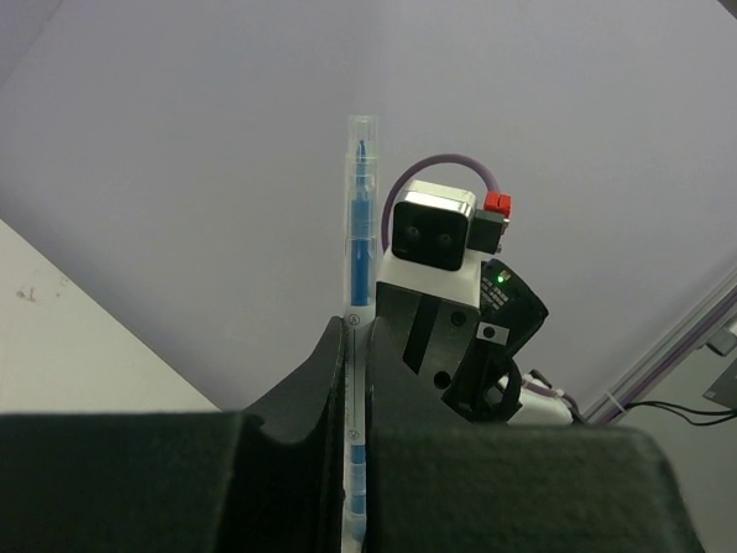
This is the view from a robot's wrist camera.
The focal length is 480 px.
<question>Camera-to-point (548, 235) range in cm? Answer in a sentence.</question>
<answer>Point (548, 235) sits 70.5 centimetres from the camera.</answer>
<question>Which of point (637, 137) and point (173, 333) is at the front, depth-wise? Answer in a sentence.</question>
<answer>Comparing point (637, 137) with point (173, 333), the nearer to the camera is point (637, 137).</answer>
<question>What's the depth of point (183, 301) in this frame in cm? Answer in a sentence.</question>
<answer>Point (183, 301) has a depth from the camera of 78.3 centimetres.</answer>
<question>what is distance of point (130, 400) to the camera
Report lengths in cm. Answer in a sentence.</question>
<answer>The distance from the camera to point (130, 400) is 63.8 centimetres.</answer>
